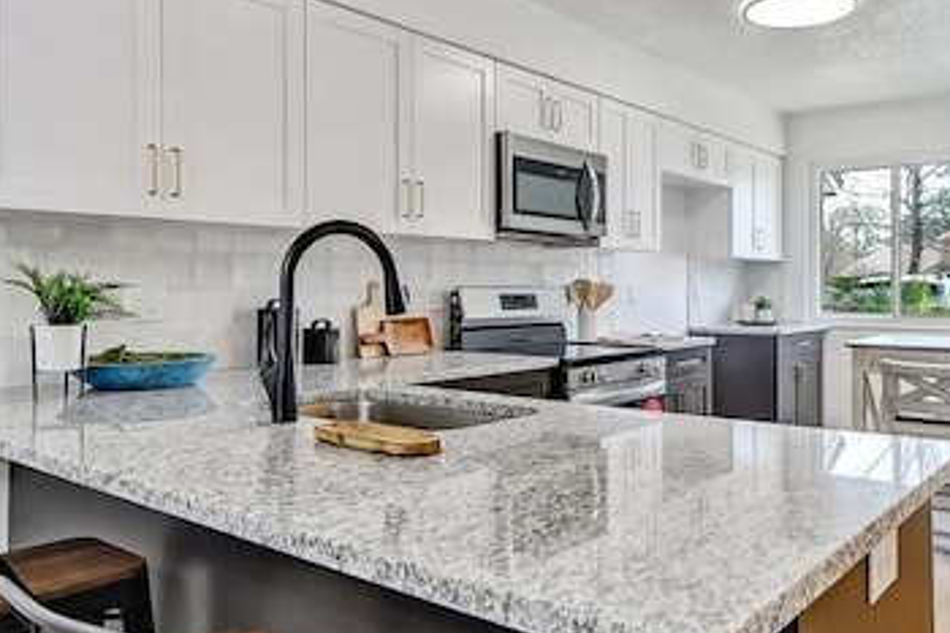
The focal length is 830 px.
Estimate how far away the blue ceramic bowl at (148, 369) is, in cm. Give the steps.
Edge pixels: (83, 376), (210, 368)
Actual size ≈ 32.2 cm
Size in the image = sqrt((210 - 83)^2 + (376 - 368)^2) = 127 px
Depth = focal length * actual size / size in the image = 830 * 32.2 / 127 = 210.4 cm
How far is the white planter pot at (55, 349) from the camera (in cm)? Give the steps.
Edge pixels: (31, 349), (86, 349)
Actual size ≈ 13.5 cm
Size in the image = 86 - 31 = 55 px
Depth = focal length * actual size / size in the image = 830 * 13.5 / 55 = 203.7 cm
